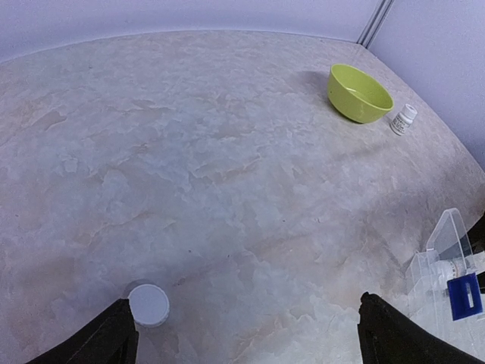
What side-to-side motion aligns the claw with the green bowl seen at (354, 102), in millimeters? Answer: Probably 152mm right.
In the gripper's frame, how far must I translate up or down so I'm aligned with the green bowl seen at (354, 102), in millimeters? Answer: Go 38mm up.
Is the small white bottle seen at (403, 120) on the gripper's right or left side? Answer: Right, that's it.
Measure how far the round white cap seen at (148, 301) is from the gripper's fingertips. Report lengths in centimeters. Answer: roughly 9.7cm
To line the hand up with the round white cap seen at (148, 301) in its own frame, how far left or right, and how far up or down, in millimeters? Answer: Go 64mm left and 55mm down.
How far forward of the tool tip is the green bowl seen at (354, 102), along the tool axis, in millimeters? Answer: Still 285mm.
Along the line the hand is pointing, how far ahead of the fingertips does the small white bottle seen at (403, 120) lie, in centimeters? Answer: I'd say 32.4cm.
